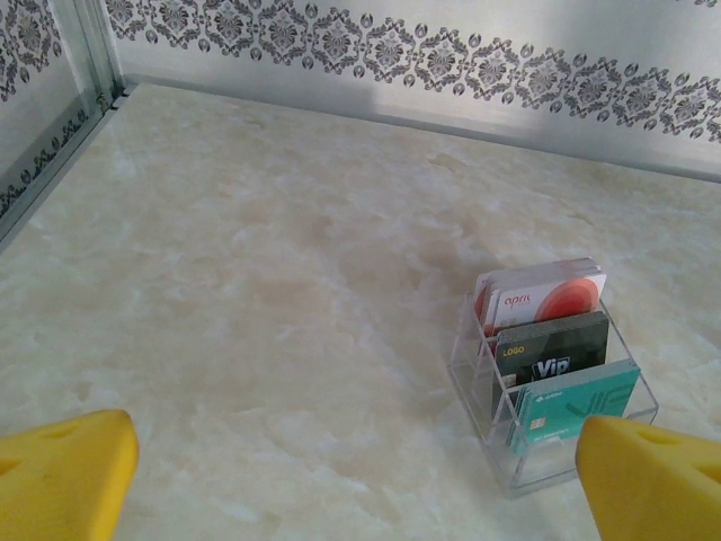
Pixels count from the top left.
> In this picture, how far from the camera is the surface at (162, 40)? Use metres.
0.502 m
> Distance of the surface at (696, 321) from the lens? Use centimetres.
39.4 cm
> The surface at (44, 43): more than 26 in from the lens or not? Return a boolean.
false
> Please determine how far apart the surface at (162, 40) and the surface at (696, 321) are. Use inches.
24.4 in
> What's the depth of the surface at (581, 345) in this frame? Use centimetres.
29.5 cm
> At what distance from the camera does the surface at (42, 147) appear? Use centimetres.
46.4 cm
